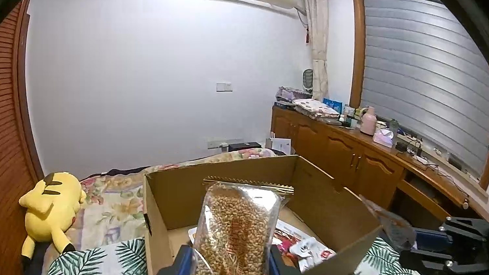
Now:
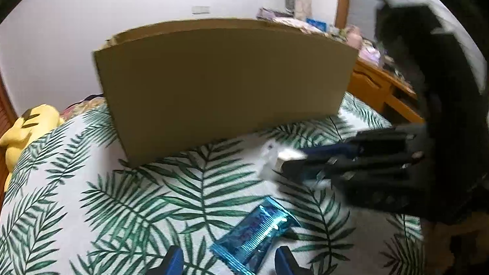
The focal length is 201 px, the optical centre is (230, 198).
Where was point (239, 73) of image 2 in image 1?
out of view
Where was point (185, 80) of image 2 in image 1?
out of view
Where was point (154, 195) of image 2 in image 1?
out of view
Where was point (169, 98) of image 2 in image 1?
out of view
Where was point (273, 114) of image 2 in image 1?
out of view
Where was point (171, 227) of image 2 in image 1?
out of view
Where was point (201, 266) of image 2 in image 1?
out of view
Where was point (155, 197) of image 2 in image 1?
out of view
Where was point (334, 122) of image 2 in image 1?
out of view
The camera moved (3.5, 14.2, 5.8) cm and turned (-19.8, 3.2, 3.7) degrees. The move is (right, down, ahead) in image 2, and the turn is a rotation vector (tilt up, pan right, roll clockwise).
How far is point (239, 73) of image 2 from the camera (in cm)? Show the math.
Match in image 1: out of view, so can't triangulate
Estimated depth: about 15.3 cm
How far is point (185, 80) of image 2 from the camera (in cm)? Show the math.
Match in image 1: out of view, so can't triangulate
Estimated depth: about 13.8 cm
